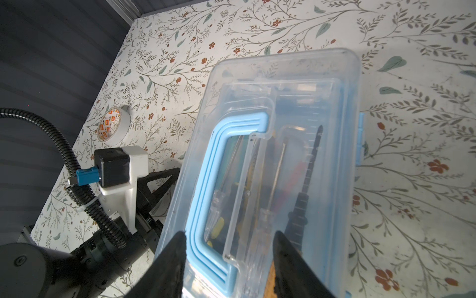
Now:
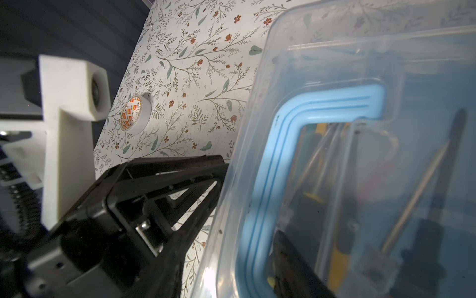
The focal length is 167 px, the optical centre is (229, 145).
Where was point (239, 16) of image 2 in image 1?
[214, 43]
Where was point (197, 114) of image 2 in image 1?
[176, 126]
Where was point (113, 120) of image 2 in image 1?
[89, 131]
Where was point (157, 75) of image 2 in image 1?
[136, 88]
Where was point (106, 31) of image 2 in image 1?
[85, 44]
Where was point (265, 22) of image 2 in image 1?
[234, 51]
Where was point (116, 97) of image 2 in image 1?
[93, 108]
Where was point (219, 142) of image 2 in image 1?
hidden
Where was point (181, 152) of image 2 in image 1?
[160, 161]
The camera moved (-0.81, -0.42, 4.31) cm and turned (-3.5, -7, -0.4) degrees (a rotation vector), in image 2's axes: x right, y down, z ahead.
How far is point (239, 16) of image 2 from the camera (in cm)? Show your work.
In image 1: (214, 43)
Lens distortion: small, but non-square pixels can throw off triangulation
Depth ≈ 33.4 cm
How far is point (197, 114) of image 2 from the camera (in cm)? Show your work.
In image 1: (176, 126)
Lens distortion: small
Without the rotation = (176, 126) rotated by (3.5, 7, 0.4) degrees = (198, 116)
Parallax in y = 116 - 114 = 2 px, too small to triangulate
Depth ≈ 32.5 cm
